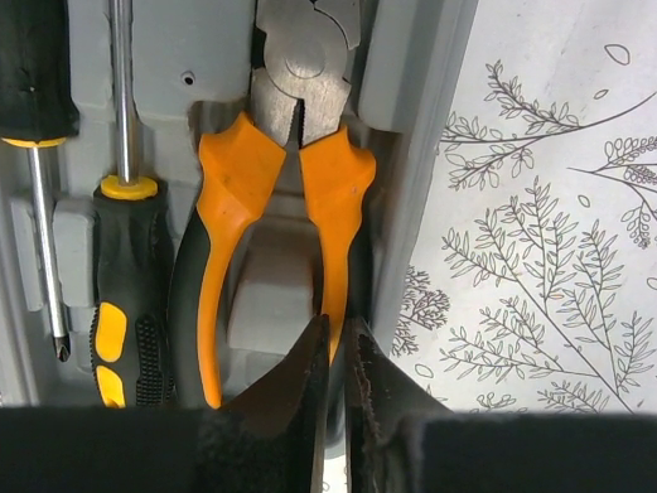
### How far into the scene is point 569,115, counting from the camera in centimetres?
14.6 cm

### what depth is point 481,29 at
Answer in centimetres.
13.5 cm

### In the actual world, point 569,115 is how far from point 483,251 in centimetres?
4.9 cm

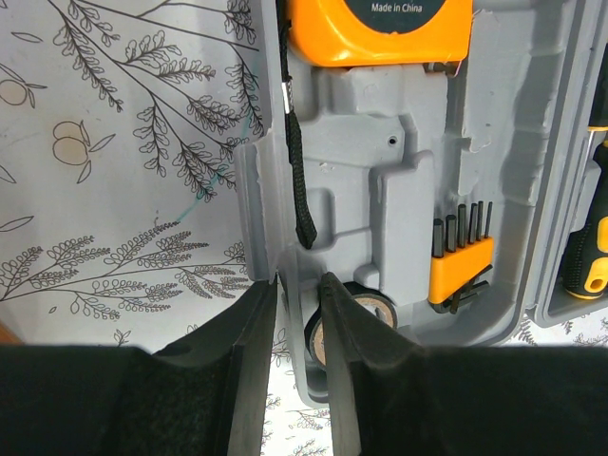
### How far into the scene is point 58,239, counting from the camera in centimetres?
12.2 cm

### what depth is point 469,85 at
Answer in centimetres.
13.5 cm

### In the actual world, point 104,324 is how far from point 534,75 in centimetres?
19.6 cm

